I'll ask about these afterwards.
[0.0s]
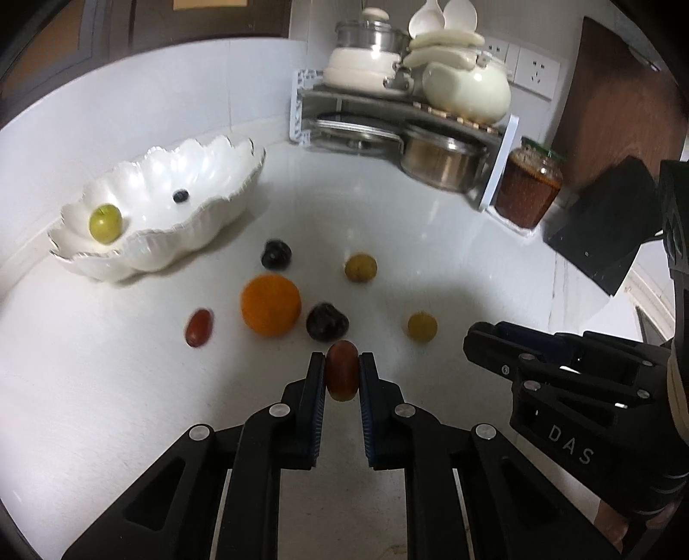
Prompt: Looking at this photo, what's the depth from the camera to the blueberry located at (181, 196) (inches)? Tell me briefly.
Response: 11.3 inches or so.

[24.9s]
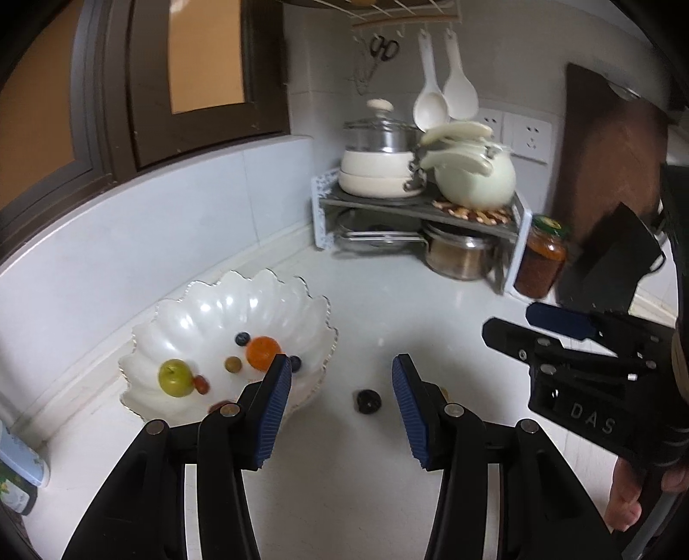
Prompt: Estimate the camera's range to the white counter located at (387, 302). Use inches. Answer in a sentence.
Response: The depth is 16.9 inches.

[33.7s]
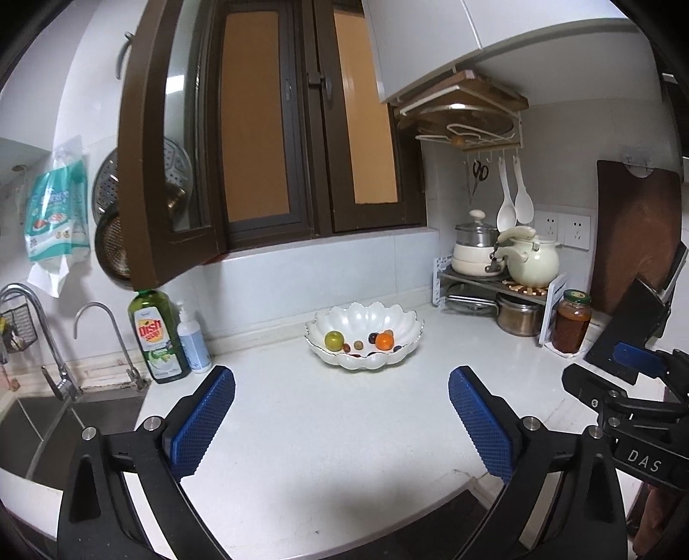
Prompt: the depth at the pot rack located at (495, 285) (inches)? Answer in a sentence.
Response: It's 24.5 inches away.

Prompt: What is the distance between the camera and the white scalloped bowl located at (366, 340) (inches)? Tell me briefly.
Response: Roughly 26.3 inches from the viewpoint.

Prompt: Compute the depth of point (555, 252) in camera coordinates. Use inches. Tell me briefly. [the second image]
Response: About 13.3 inches.

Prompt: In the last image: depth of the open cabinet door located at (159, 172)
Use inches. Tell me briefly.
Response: Close to 12.8 inches.

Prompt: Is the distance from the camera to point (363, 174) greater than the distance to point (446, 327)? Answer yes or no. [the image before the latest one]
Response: yes

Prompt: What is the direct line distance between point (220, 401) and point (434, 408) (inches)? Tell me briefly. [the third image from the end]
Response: approx 5.7 inches

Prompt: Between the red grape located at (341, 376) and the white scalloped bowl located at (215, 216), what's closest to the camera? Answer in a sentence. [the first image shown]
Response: Pretty sure it's the red grape.

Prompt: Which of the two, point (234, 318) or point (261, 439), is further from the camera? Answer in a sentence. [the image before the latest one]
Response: That would be point (234, 318).

